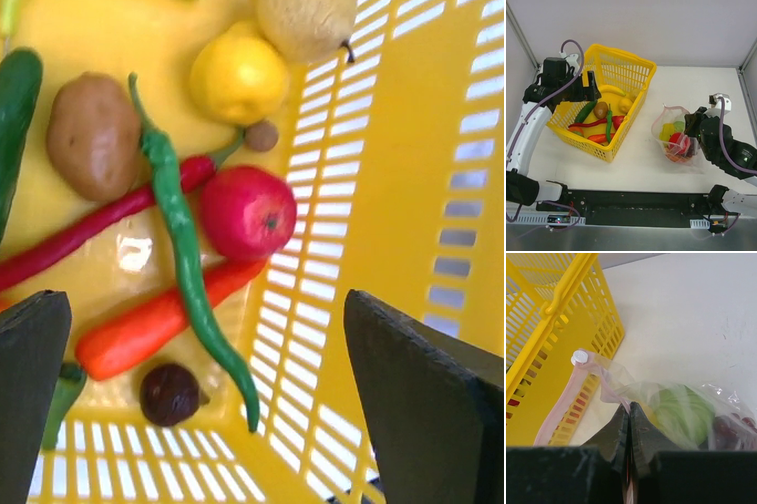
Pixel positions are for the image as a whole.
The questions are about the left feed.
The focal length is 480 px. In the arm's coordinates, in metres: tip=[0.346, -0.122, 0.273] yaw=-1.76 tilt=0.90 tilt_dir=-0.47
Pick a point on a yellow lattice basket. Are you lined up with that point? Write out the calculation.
Yellow lattice basket: at (442, 138)
Going straight down, the gripper lands at: (102, 259)
Offset right in the image ≈ 0.173 m
Offset up in the image ≈ 0.077 m
Image right, in the arm's axes = (cos(yaw), sin(yaw)) = (cos(-1.76), sin(-1.76)) = (-0.188, -0.982)
Image up, in the arm's axes = (-sin(yaw), cos(yaw)) = (0.982, -0.188)
Move = offset right · image right + offset up · image up = 0.173 · (-0.188, -0.982) + 0.077 · (0.982, -0.188) = (0.043, -0.184) m
Target = tip + move = (0.346, -0.122) + (0.043, -0.184) = (0.389, -0.306) m
Length of the move = √(0.043² + (-0.184)²) = 0.189 m
Lined up (within 0.02 m)? 0.189 ≥ 0.02, so no
